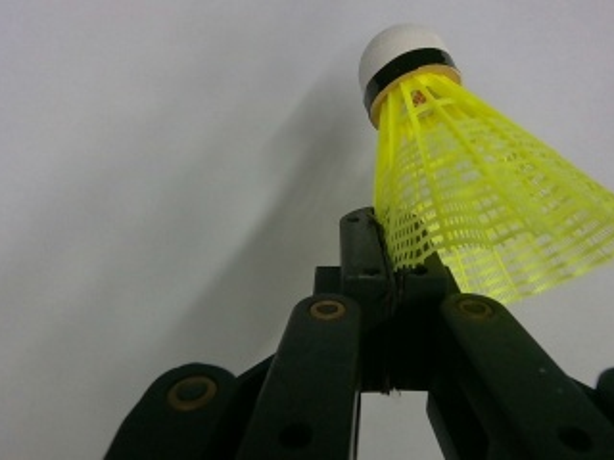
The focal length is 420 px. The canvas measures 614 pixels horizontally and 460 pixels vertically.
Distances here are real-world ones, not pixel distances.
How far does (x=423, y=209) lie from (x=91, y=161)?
13.0cm

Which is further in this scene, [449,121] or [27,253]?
[27,253]

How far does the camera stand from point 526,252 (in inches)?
3.38

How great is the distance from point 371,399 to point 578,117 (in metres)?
0.14

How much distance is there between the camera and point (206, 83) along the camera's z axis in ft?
0.54

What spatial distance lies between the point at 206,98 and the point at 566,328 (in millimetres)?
166

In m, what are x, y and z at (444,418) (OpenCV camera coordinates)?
(0.024, 0.034, 0.072)

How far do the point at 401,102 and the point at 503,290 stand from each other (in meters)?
0.05

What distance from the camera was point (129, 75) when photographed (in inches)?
6.50

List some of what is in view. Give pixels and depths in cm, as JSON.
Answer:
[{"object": "cork", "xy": [400, 52], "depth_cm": 9.3}]

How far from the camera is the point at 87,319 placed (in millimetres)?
155

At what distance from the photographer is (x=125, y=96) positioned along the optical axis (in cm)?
16.4

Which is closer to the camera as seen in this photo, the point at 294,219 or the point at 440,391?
the point at 440,391

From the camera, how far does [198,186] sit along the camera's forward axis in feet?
0.53

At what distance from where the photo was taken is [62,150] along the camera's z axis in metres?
0.16

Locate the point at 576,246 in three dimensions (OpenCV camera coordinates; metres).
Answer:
(0.056, 0.003, 0.082)

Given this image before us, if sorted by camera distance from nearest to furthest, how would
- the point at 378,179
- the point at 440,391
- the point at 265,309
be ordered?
the point at 440,391 < the point at 378,179 < the point at 265,309

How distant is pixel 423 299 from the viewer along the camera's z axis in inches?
3.19
